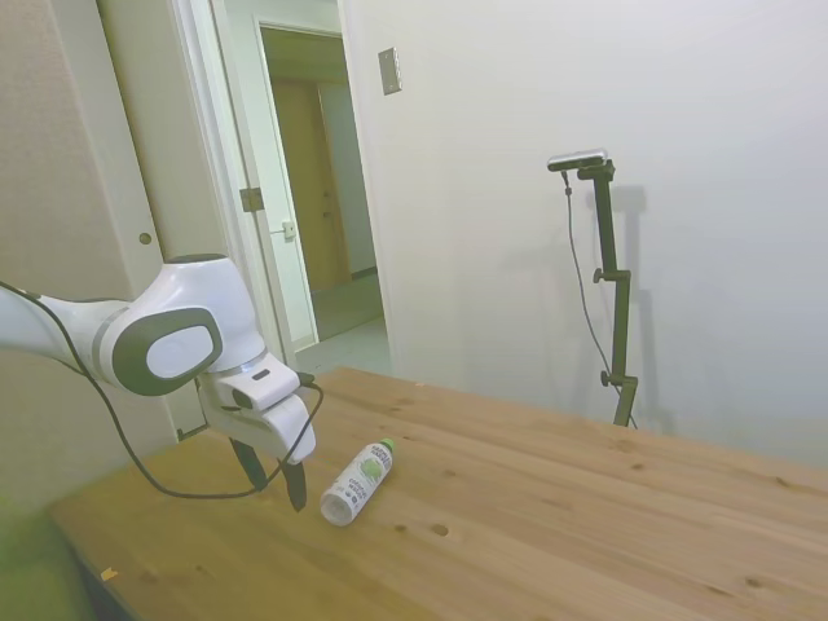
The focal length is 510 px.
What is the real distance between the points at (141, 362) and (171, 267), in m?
0.117
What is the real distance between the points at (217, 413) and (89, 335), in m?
0.200
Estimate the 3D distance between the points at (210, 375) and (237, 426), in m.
0.099
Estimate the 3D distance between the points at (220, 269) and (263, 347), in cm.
11.1
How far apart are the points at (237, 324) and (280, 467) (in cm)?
19.6
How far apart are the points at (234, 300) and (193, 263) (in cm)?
6.1
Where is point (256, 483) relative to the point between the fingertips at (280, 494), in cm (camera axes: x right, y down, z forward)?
-3.7, -1.1, 1.6
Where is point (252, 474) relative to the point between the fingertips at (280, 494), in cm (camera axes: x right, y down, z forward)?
-4.1, -2.5, 1.1
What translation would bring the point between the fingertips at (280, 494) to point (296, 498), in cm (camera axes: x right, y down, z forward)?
3.3, -0.9, -4.0
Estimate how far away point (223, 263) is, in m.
0.589
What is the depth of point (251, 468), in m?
0.720
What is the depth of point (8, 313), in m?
0.511
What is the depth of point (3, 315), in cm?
50.7
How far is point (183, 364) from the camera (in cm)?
53.5
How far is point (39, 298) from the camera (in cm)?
54.1
